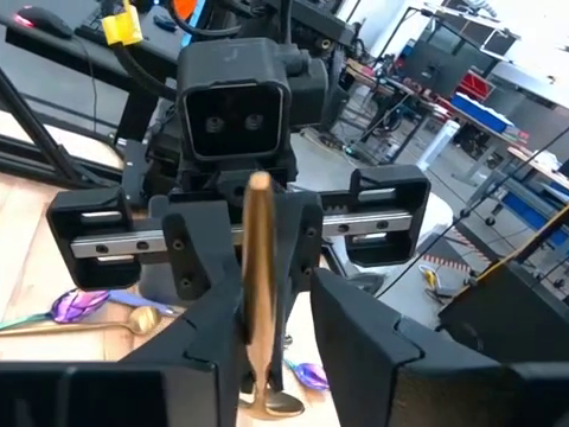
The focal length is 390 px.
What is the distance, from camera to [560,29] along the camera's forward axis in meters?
5.140

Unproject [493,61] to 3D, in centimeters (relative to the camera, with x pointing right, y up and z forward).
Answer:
(289.4, 212.1, 562.1)

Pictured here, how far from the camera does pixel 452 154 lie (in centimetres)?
597.8

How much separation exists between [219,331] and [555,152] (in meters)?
5.181

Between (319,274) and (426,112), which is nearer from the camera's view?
(319,274)

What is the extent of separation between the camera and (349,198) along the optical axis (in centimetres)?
20.6

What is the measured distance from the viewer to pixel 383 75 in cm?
504.1

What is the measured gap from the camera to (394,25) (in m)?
5.436

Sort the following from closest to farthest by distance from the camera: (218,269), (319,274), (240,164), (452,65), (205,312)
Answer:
1. (205,312)
2. (319,274)
3. (218,269)
4. (240,164)
5. (452,65)

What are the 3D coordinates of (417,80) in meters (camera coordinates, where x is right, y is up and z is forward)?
(1.573, 1.589, 4.739)

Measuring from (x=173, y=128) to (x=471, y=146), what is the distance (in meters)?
6.087

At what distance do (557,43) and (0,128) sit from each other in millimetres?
6350

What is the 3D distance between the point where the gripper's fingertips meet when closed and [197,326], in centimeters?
4.5

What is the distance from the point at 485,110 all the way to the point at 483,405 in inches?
233.62

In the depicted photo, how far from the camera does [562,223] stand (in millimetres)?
3090

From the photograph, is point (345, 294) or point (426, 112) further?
point (426, 112)

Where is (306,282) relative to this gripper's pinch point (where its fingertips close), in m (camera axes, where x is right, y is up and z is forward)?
(0.011, -0.017, 0.092)

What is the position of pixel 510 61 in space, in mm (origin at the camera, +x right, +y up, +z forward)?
(3078, 2090, 5557)

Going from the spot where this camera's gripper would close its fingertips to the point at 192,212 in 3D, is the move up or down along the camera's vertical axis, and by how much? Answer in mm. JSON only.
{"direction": "up", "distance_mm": 19}

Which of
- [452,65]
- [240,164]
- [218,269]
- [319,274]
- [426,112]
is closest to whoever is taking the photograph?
[319,274]

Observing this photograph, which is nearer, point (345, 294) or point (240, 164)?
point (345, 294)

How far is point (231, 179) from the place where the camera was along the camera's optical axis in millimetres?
197

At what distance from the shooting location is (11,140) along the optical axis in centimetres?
56.8

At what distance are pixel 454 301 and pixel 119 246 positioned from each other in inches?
106.06

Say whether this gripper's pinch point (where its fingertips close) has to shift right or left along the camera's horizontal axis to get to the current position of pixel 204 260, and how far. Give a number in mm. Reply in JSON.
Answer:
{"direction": "left", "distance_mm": 35}

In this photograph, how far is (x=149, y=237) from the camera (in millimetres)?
191

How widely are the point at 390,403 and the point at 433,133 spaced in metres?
6.009
